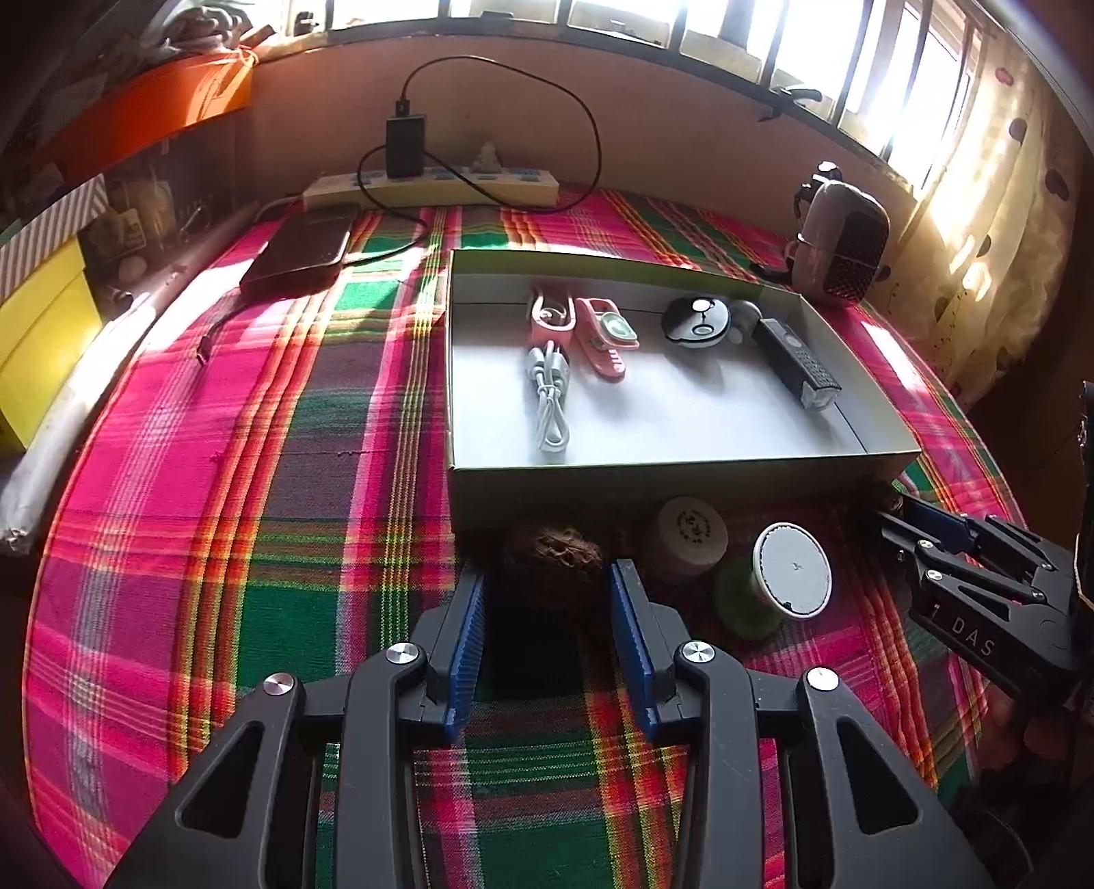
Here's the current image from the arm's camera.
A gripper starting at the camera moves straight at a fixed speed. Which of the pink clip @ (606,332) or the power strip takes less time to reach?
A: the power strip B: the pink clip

B

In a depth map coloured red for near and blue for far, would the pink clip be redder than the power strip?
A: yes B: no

A

